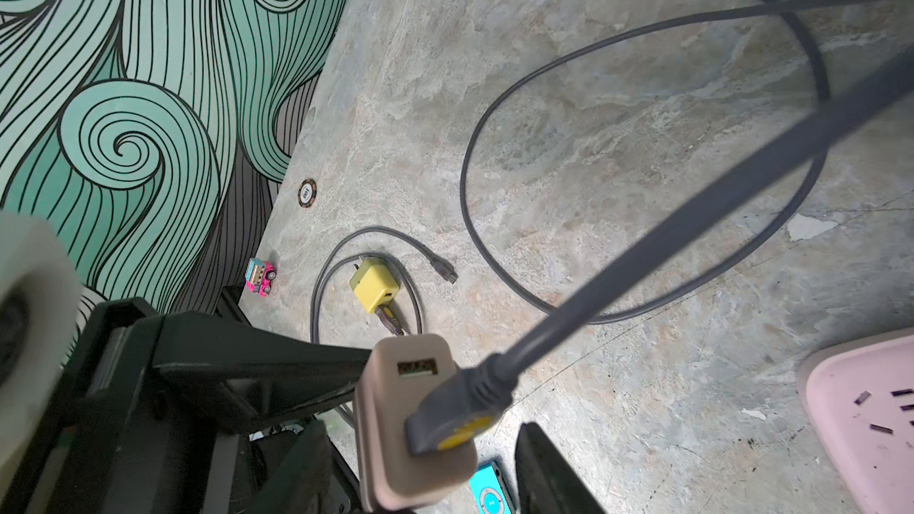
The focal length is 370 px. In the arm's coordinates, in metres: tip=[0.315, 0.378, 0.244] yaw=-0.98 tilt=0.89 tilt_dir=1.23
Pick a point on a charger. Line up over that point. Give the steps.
Charger: pixel (410, 420)
Where the gripper would land: (418, 444)
Error right in the image ≈ -0.002 m
Error up in the image ≈ 0.005 m
Image right, in the arm's axes = (cos(yaw), sin(yaw)) = (cos(-0.98), sin(-0.98)) = (0.557, -0.830)
Image up, in the arm's axes = (-sin(yaw), cos(yaw)) = (0.830, 0.557)
Move = error right * image right + error up * image up = -0.002 * (0.557, -0.830) + 0.005 * (0.830, 0.557) = (0.003, 0.004) m
New position = tip + move = (0.315, 0.378) + (0.003, 0.004) = (0.318, 0.382) m
Length of the move = sqrt(0.003^2 + 0.004^2) = 0.005 m
Already lined up (within 0.02 m)? 0.005 < 0.02, so yes
